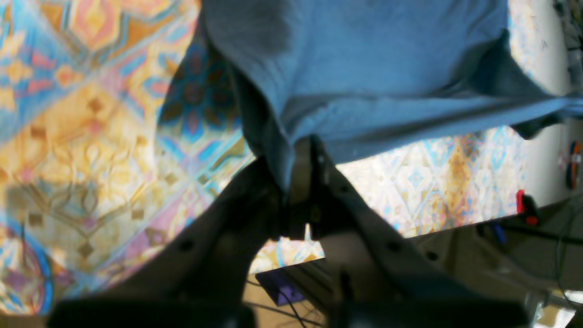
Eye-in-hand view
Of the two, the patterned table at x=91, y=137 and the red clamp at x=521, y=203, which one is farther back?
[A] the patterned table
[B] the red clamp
B
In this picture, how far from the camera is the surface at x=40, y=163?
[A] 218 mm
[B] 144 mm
B
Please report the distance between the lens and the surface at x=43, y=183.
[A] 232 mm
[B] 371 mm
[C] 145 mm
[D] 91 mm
C
